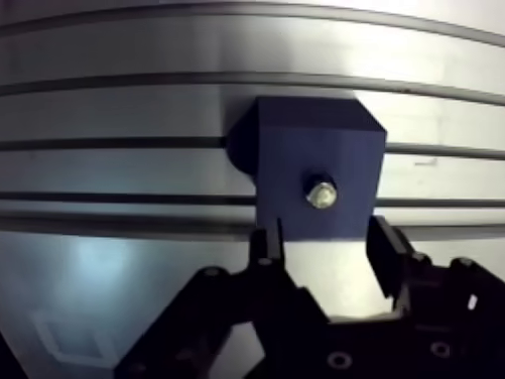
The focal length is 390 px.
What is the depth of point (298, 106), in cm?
24.7
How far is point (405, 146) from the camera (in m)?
0.29
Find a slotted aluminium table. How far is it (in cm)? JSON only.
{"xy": [85, 110], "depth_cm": 27.2}
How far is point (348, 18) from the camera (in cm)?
24.8
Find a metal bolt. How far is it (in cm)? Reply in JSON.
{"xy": [320, 192], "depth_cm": 22.2}
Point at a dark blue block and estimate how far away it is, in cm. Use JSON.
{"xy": [320, 166], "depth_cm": 22.1}
